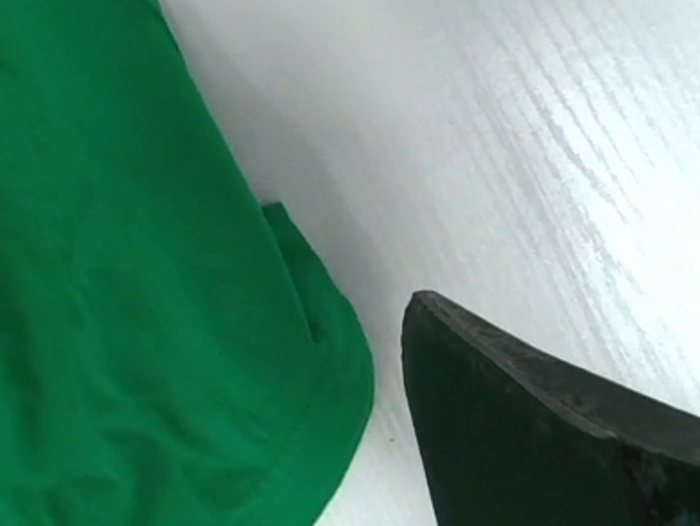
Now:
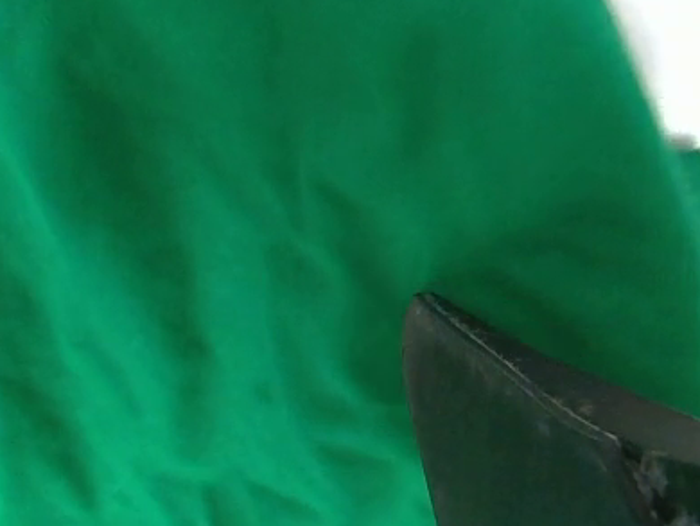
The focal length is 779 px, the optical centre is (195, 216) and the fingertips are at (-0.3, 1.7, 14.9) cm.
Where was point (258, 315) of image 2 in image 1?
[65, 349]
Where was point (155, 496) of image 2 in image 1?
[12, 506]
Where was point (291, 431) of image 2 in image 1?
[88, 425]
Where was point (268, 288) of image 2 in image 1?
[69, 329]
